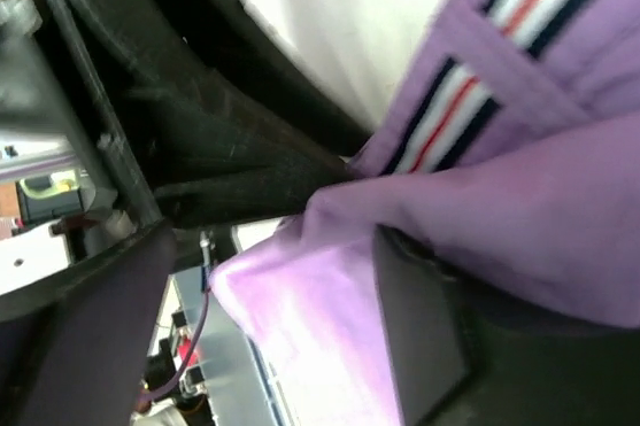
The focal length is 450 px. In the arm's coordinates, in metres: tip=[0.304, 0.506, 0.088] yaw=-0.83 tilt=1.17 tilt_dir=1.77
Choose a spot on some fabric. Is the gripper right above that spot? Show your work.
Fabric: pixel (525, 110)
Spot straight below the gripper: (326, 218)
Offset right in the image ≈ 0.052 m
Offset up in the image ≈ 0.048 m
Image right, in the arm's axes = (cos(yaw), sin(yaw)) = (cos(-0.83), sin(-0.83)) = (0.675, -0.738)
Image up, in the arm's axes = (-sin(yaw), cos(yaw)) = (0.738, 0.675)
Move = offset right × image right + offset up × image up = 0.052 × (0.675, -0.738) + 0.048 × (0.738, 0.675) = (0.071, -0.006) m
New position = tip + move = (0.304, 0.506) + (0.071, -0.006) = (0.375, 0.500) m
Distance to move = √(0.071² + (-0.006)²) = 0.071 m
Lined up (within 0.02 m)? 0.071 ≥ 0.02, so no
